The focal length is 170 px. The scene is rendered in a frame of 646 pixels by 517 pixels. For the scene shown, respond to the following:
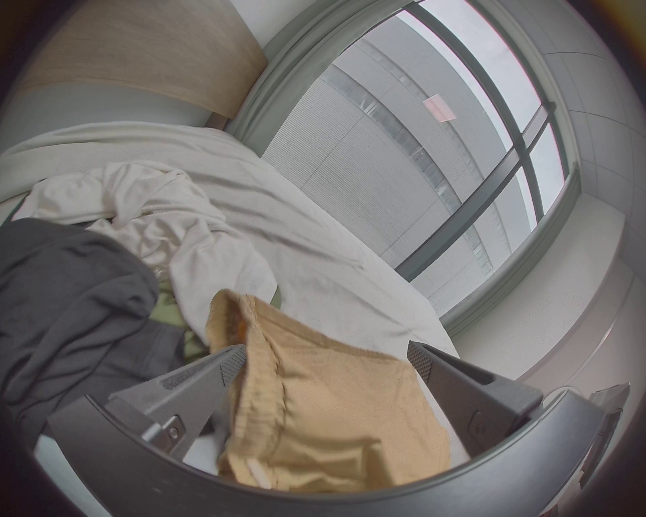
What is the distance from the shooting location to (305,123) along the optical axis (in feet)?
2.843

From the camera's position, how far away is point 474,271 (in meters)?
1.317

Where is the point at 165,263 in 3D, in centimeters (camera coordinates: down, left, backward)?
(0.4, 15.6, -13.6)

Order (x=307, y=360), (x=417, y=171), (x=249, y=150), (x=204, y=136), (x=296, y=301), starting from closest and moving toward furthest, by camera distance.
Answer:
(x=307, y=360), (x=296, y=301), (x=204, y=136), (x=249, y=150), (x=417, y=171)

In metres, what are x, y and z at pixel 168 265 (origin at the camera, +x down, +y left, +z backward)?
(0.006, 0.153, -0.138)

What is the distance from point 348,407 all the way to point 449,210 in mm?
1462

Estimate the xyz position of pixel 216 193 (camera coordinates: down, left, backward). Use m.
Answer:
(-0.141, 0.226, -0.323)

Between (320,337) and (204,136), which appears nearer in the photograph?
(320,337)

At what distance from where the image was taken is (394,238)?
4.066 ft

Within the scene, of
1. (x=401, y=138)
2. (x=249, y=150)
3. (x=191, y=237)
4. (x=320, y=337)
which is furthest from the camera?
(x=401, y=138)

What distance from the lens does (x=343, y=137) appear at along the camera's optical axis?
90.8 centimetres

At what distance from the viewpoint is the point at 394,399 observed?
25.2cm

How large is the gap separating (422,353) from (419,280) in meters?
1.444

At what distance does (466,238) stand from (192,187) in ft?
5.395

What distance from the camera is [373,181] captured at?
1040mm

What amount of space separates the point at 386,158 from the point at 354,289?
36.76 inches

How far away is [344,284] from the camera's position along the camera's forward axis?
1.457 ft

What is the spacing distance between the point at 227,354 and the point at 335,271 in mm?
397

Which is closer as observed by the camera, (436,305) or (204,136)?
(204,136)

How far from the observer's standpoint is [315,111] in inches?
32.81

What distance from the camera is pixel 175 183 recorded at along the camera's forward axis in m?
0.163

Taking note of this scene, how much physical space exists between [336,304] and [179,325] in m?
0.287

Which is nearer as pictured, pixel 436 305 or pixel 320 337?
pixel 320 337
